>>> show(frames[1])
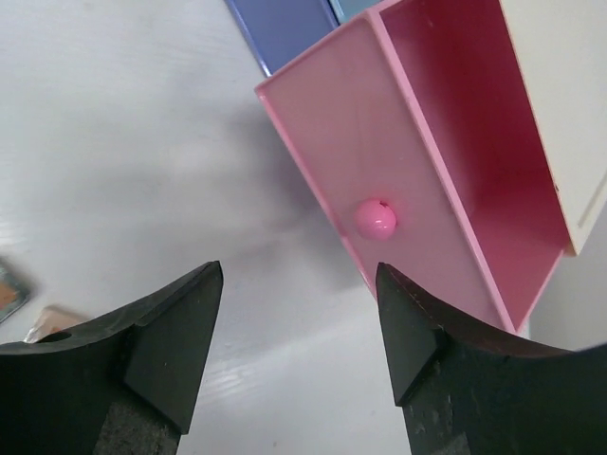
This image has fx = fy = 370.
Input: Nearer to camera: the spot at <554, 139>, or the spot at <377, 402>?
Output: the spot at <554, 139>
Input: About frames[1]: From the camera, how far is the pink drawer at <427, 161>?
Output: 0.132 m
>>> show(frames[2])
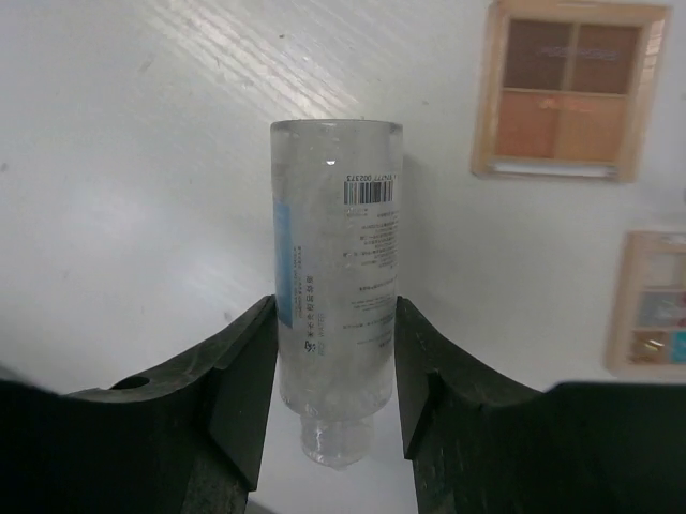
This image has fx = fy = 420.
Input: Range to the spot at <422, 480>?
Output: 0.088 m
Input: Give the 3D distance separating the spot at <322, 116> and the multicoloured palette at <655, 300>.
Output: 0.178 m
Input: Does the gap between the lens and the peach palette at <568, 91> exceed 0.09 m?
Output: yes
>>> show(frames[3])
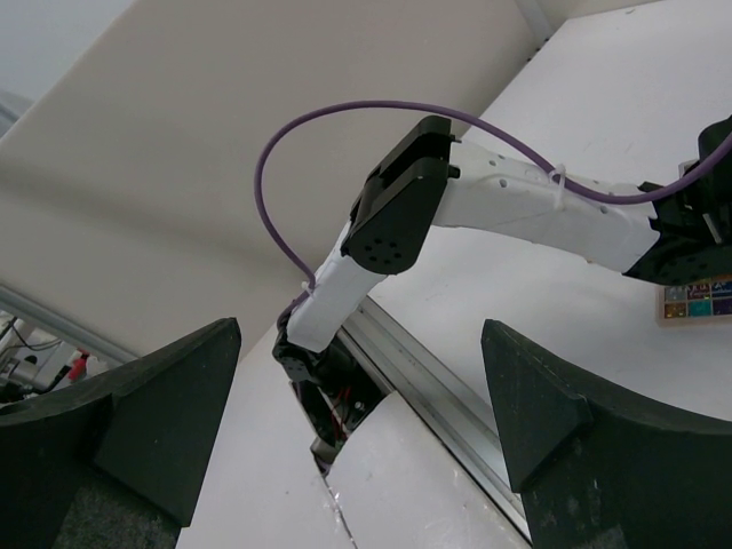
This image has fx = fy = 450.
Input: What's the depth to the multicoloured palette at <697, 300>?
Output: 0.415 m
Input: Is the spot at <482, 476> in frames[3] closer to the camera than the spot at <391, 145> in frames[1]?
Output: no
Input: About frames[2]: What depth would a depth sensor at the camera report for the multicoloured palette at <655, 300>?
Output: 0.198 m
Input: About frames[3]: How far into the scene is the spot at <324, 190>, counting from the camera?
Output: 0.887 m
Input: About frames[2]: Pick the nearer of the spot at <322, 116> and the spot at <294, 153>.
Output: the spot at <294, 153>
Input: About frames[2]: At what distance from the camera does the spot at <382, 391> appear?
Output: 0.143 m
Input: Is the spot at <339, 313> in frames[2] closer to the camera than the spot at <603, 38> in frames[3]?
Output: yes
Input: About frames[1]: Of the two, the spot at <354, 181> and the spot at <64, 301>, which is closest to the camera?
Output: the spot at <354, 181>
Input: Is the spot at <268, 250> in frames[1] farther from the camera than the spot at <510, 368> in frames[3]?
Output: yes
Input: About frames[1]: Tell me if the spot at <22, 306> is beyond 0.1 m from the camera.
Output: yes
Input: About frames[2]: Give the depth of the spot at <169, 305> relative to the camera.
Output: 0.194 m
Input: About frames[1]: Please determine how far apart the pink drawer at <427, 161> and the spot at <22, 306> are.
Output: 0.200 m
